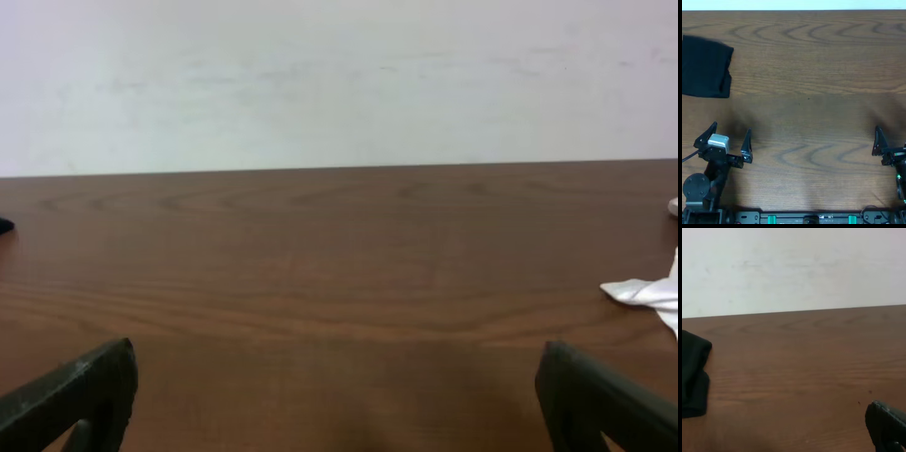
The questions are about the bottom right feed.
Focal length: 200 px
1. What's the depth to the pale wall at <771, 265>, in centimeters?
56.1 centimeters
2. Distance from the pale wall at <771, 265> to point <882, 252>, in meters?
0.352 meters
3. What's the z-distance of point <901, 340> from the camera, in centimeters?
52.9 centimeters
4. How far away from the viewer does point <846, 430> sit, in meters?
0.288 meters
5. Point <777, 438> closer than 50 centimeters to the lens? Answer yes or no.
Yes
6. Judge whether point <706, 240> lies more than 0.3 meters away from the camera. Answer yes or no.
Yes
